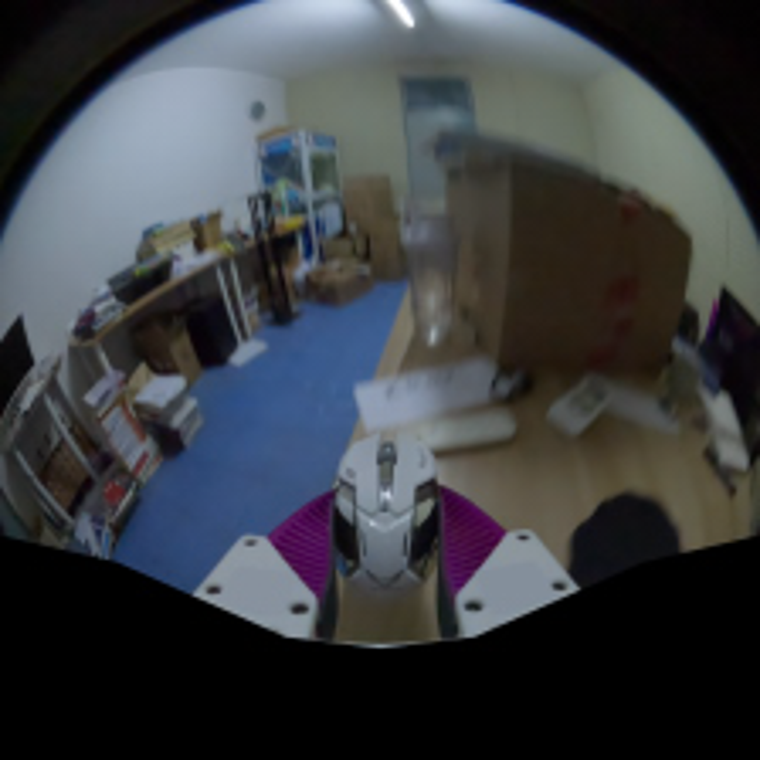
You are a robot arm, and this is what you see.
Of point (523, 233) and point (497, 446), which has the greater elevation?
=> It's point (523, 233).
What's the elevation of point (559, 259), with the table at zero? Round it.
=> It's 7 inches up.
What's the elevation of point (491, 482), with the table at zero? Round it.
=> It's 0 inches up.
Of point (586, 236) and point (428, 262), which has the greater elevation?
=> Point (586, 236) is higher.
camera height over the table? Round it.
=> The camera is at 10 inches.
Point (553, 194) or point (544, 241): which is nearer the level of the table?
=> It's point (544, 241).
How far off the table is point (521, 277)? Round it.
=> It's 6 inches up.
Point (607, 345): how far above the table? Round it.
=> Its height is 2 inches.
